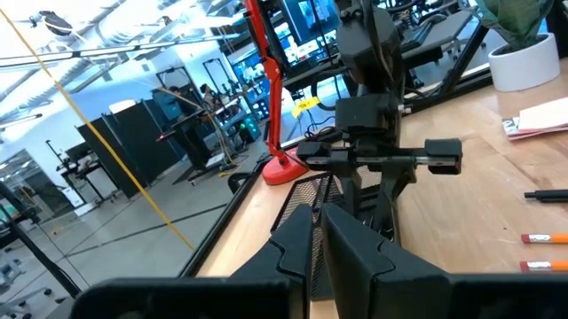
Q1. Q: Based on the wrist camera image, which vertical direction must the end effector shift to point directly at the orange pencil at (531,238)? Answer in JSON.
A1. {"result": "down"}

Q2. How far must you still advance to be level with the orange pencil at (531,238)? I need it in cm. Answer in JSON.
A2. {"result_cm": 12.3}

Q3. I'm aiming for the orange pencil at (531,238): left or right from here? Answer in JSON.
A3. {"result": "right"}

